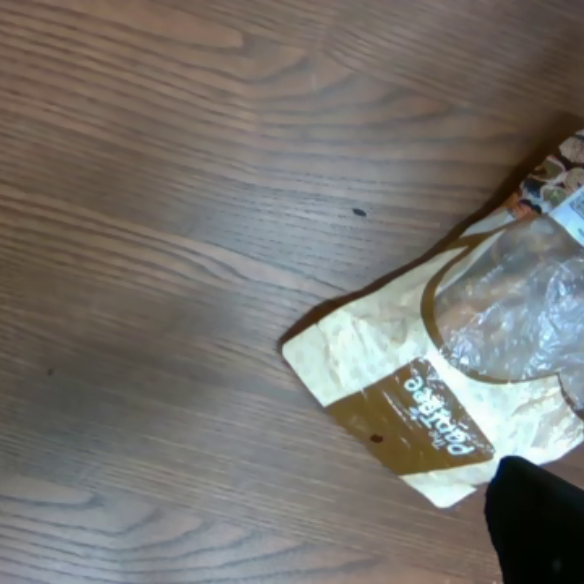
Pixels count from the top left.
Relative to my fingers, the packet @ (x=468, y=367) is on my right.
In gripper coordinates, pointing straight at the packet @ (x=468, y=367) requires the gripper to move down.
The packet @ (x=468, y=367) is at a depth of 27.9 centimetres.
